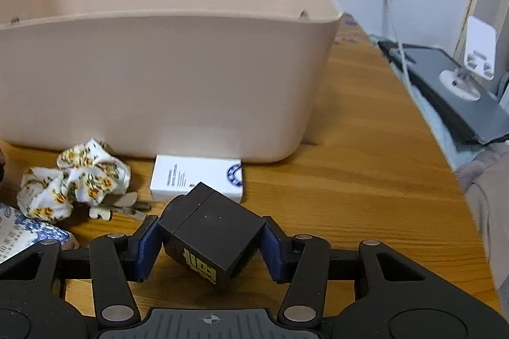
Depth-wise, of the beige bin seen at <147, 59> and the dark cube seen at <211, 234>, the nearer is the dark cube.
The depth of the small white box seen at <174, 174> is eight inches.
